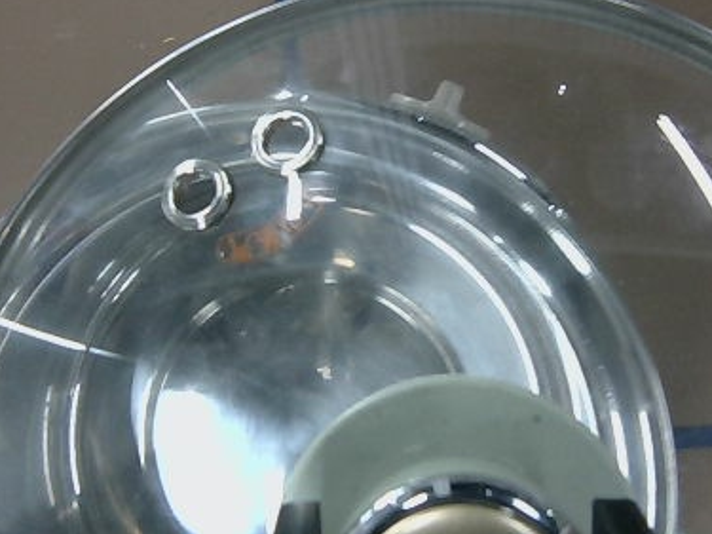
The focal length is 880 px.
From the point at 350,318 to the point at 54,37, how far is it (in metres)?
0.231

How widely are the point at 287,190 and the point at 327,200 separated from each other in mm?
11

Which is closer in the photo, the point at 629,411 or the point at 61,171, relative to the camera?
the point at 61,171

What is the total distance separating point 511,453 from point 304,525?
38mm

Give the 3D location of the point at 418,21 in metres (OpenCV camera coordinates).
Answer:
(0.015, -0.058, 0.206)

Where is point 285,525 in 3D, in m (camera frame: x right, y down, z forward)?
(-0.011, 0.042, 0.145)

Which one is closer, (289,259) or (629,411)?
(289,259)

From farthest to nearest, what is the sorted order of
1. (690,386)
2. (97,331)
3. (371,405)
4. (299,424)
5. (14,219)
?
1. (690,386)
2. (299,424)
3. (97,331)
4. (14,219)
5. (371,405)

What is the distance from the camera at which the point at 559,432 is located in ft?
0.521

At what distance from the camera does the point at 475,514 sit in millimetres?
138

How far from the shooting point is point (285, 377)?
25.9 centimetres

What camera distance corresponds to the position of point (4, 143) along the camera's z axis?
406mm

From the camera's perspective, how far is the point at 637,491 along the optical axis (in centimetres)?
26.1

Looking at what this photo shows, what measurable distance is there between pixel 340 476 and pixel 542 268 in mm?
106

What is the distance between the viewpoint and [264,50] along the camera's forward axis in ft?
0.667

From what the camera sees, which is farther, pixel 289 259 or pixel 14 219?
pixel 289 259

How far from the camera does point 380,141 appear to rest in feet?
0.717

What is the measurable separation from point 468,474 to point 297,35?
0.110 m

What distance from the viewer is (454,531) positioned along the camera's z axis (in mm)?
138

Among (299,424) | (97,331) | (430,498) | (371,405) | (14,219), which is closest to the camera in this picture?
(430,498)

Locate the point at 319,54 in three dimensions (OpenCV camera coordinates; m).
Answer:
(-0.009, -0.051, 0.208)

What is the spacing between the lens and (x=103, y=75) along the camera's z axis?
40.2 centimetres

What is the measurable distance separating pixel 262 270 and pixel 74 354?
0.053 m
